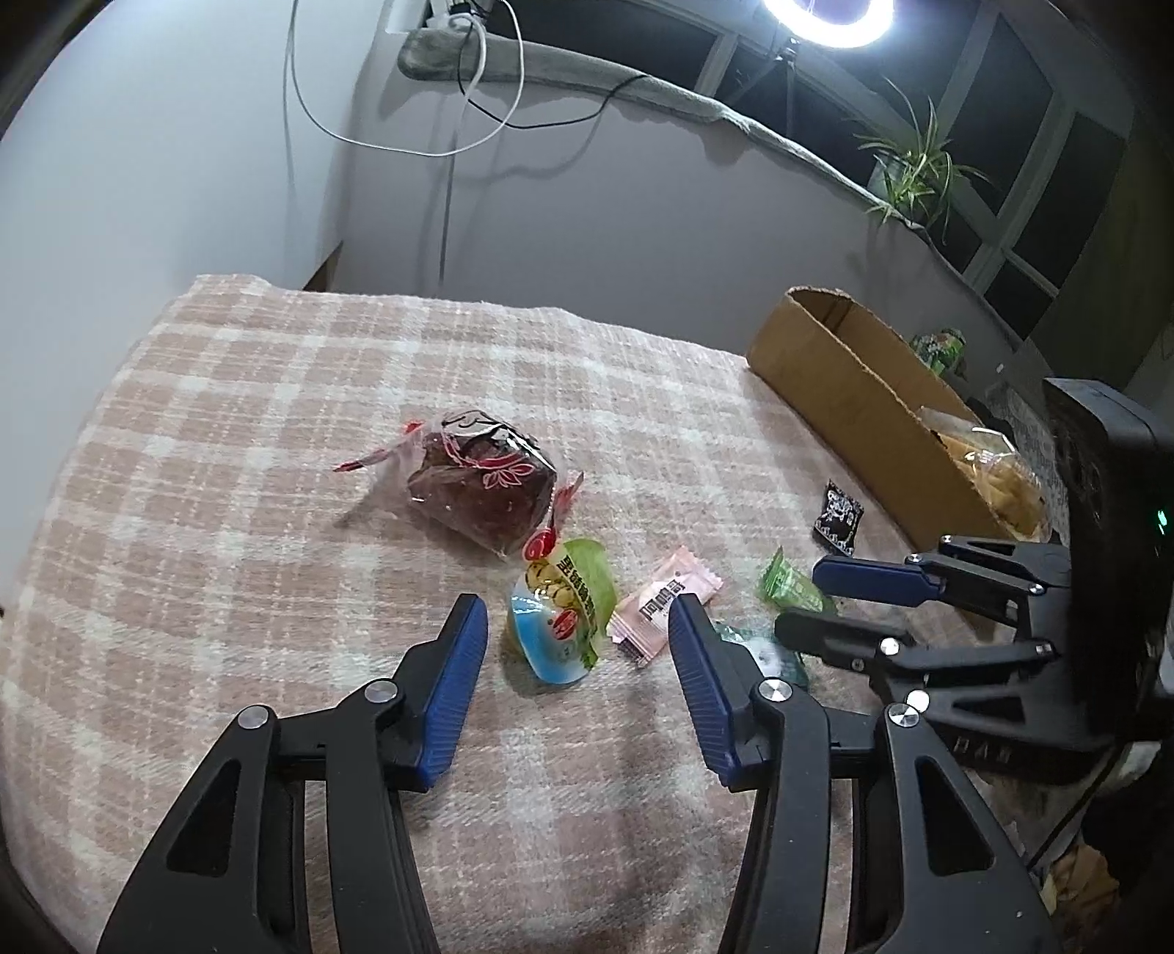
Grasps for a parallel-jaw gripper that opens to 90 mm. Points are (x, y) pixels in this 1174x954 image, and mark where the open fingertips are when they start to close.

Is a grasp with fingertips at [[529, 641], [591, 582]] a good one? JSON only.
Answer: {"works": false, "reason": "too_narrow"}

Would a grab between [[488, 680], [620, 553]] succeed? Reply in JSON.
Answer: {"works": true}

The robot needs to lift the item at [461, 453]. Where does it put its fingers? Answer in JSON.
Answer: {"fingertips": [[434, 561], [564, 473]]}

